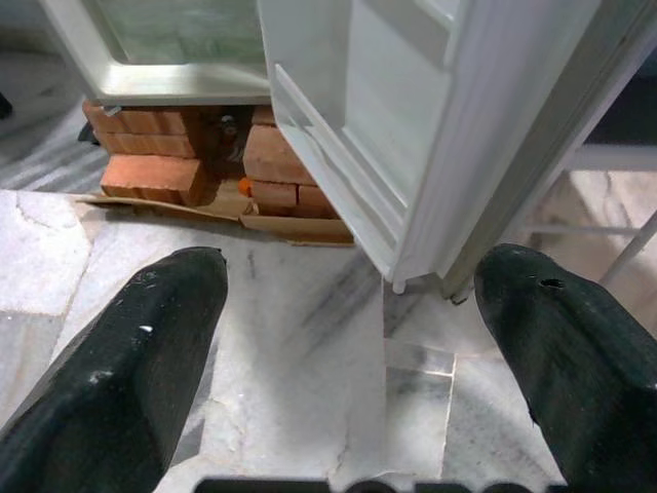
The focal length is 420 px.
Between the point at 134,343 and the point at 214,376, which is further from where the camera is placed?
the point at 214,376

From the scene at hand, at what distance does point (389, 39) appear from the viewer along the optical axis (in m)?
0.432

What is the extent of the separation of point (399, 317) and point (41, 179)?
0.921 meters

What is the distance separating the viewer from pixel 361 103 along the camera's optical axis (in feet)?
1.852

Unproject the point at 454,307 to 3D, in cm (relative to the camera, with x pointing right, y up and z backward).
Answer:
(25.8, -12.5, -86.2)

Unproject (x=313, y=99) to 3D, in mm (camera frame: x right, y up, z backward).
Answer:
(-24, 219, -616)

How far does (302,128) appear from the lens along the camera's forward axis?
647mm

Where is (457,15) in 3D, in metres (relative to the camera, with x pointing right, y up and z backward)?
(0.075, 0.136, -0.243)

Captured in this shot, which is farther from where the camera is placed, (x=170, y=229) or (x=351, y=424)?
(x=170, y=229)

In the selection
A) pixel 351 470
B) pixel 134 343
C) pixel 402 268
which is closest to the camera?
pixel 134 343

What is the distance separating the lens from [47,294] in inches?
34.50

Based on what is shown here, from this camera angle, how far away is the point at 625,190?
1.000 meters

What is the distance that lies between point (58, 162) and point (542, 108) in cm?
112.4

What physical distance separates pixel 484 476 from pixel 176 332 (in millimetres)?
802

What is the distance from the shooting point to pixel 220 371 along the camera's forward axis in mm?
802

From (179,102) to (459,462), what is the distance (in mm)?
853

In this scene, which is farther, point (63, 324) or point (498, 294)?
point (63, 324)

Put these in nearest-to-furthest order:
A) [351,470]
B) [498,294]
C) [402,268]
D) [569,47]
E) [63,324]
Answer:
[498,294] < [569,47] < [402,268] < [351,470] < [63,324]

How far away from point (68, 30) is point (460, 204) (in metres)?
0.732

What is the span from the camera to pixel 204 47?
0.827 metres

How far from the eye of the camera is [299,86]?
1.955 ft

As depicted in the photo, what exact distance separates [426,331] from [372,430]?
0.220 m

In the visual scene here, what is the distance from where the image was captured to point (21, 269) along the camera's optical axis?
90.5 cm
